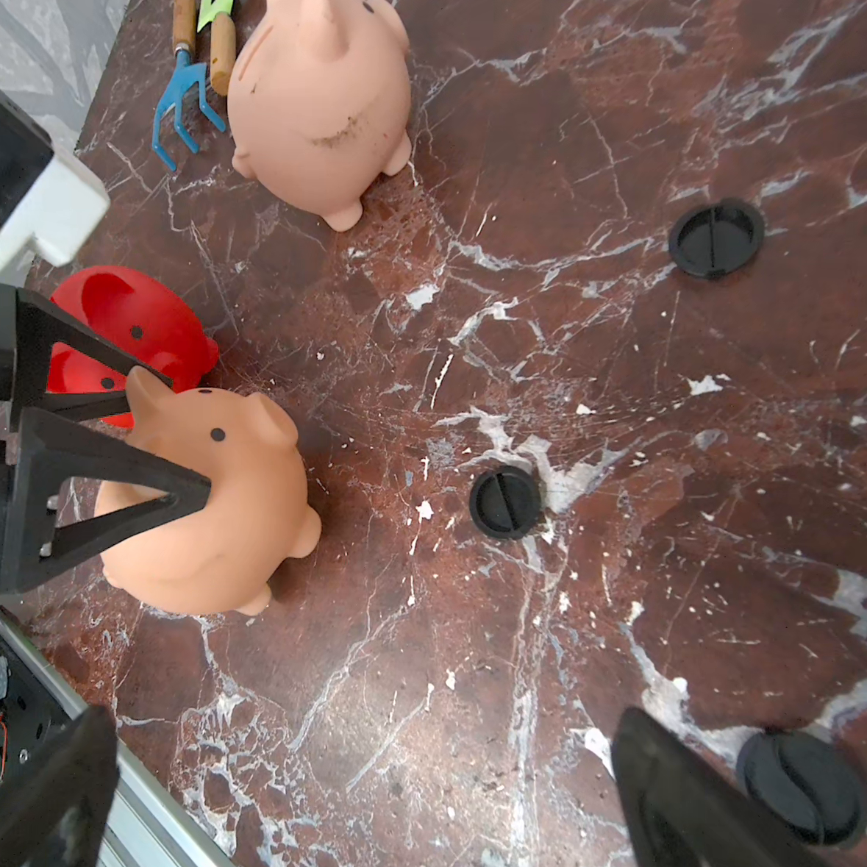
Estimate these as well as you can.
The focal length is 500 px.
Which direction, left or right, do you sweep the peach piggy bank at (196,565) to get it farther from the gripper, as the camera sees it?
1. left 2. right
1.
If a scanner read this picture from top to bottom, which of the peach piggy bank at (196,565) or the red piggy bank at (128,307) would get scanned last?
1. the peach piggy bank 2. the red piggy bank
1.
